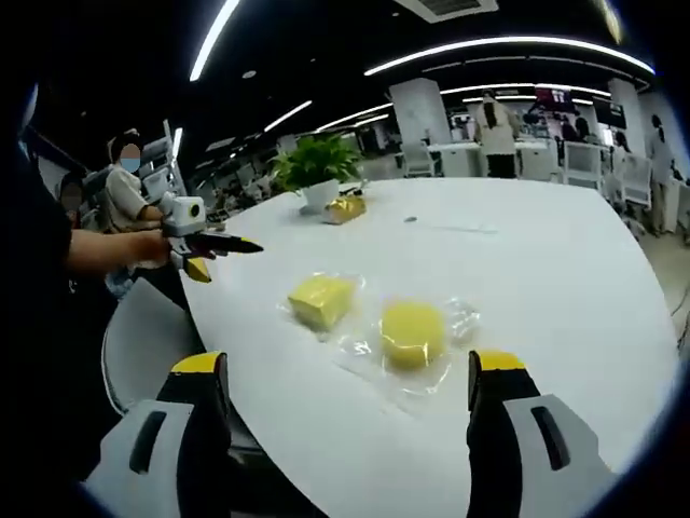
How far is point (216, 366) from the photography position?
84 mm

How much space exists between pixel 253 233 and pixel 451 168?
2777 millimetres

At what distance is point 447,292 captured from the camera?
1.078 ft

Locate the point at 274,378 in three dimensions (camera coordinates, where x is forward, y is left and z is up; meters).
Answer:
(0.265, 0.097, -0.165)

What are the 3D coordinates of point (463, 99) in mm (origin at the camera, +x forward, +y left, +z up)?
(4208, -2944, 3936)

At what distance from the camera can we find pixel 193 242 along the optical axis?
339 mm

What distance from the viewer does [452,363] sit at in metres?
0.220

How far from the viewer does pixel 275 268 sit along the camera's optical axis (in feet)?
1.911

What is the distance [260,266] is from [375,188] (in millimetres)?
769

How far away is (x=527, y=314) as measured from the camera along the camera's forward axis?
0.231 m

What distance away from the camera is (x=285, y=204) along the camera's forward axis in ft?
4.778

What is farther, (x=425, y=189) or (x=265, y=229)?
(x=265, y=229)

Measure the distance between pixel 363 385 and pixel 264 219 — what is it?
3.827ft

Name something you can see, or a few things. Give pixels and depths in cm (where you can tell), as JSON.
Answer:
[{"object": "square block", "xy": [319, 300], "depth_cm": 33.0}, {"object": "grey chair", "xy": [140, 356]}, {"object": "potted plant", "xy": [315, 173], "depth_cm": 84.5}, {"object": "round block", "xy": [412, 332], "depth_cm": 23.6}]

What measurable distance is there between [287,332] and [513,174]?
2863 mm

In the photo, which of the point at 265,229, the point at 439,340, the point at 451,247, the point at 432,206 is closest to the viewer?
the point at 439,340

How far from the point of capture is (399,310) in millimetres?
270

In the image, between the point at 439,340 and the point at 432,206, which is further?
the point at 432,206
